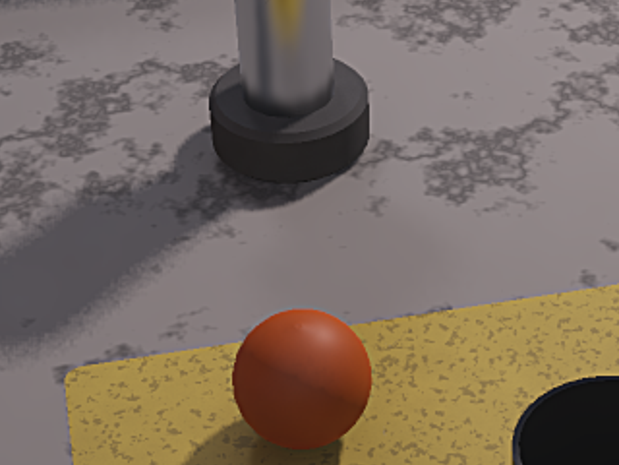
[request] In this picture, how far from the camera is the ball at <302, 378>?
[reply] 35.9 inches
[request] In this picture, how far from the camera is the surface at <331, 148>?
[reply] 43.8 inches
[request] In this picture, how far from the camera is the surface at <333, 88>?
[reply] 44.3 inches
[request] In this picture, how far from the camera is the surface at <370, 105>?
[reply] 46.5 inches
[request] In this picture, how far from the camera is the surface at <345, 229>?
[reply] 42.8 inches
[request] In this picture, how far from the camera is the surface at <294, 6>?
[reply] 42.1 inches
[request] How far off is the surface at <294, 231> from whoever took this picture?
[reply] 42.9 inches
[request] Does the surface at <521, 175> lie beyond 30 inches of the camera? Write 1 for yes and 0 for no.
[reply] 1
